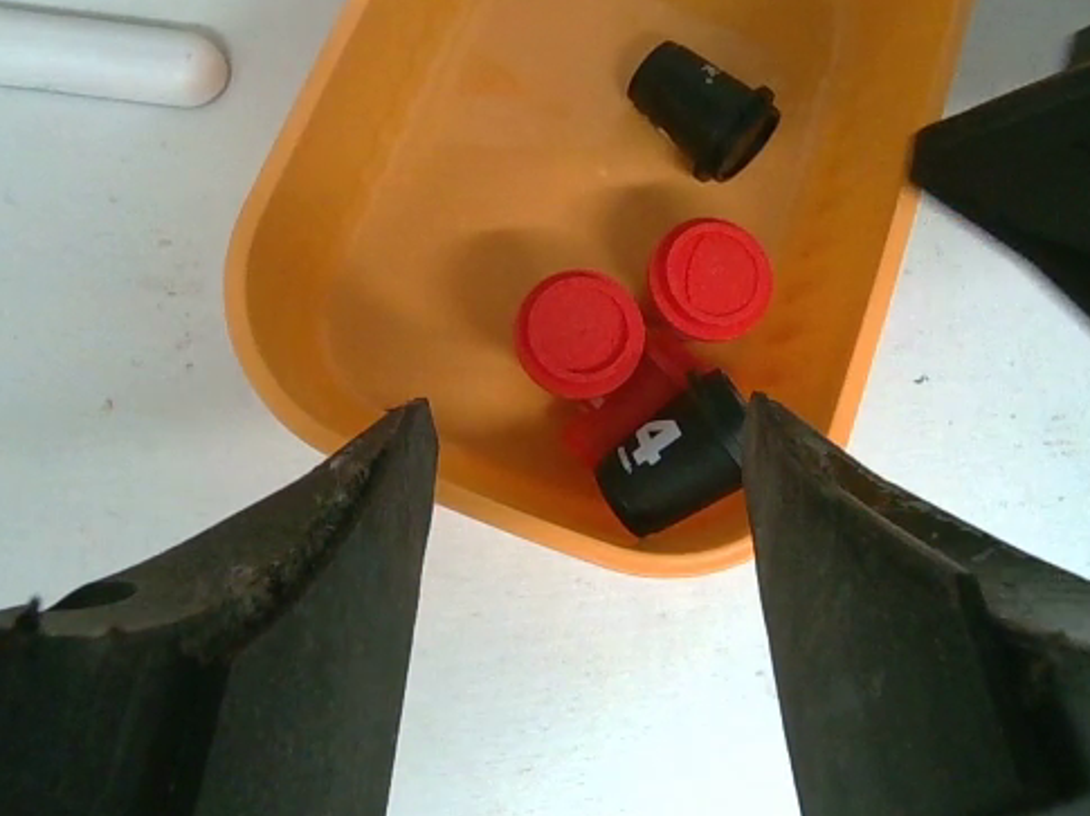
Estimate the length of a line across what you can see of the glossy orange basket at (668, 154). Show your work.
Real size ≈ 16.2 cm
Opposite edges: (343, 15), (901, 254)
Size in the image = sqrt((901 - 343)^2 + (254 - 15)^2) = 607 px
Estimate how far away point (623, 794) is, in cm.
25.9
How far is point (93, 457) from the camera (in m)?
0.27
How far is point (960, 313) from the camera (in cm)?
30.2
